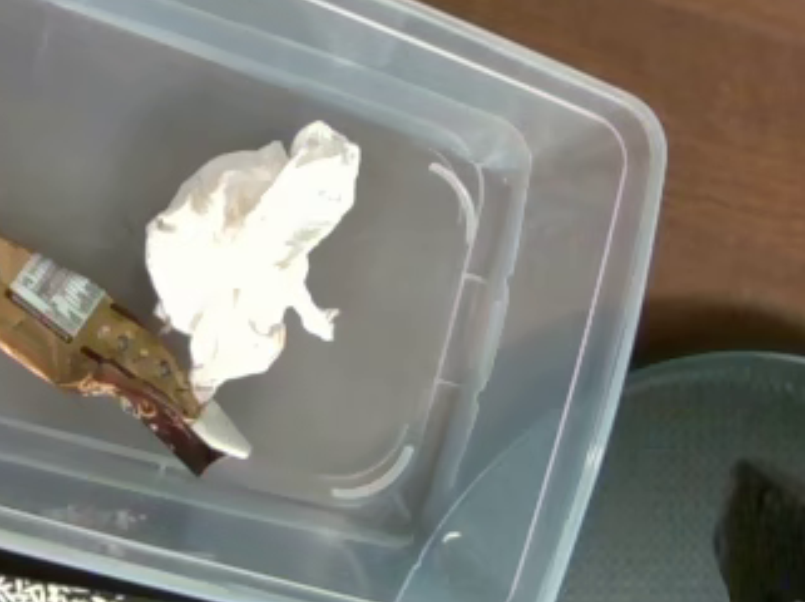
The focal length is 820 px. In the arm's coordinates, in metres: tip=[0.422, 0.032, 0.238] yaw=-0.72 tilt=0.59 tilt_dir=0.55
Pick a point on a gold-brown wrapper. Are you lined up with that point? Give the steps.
Gold-brown wrapper: at (31, 304)
Where the gripper would land: (212, 368)
Error right in the image ≈ -0.067 m
Error up in the image ≈ 0.023 m
Image right, in the arm's axes = (cos(yaw), sin(yaw)) = (cos(-0.72), sin(-0.72)) = (0.752, -0.659)
Image up, in the arm's axes = (-sin(yaw), cos(yaw)) = (0.659, 0.752)
Move = error right · image right + error up · image up = -0.067 · (0.752, -0.659) + 0.023 · (0.659, 0.752) = (-0.035, 0.061) m
Target = tip + move = (0.422, 0.032) + (-0.035, 0.061) = (0.387, 0.093) m
Length of the move = √((-0.035)² + 0.061²) = 0.070 m
Lined up (within 0.02 m)? 0.070 ≥ 0.02, so no
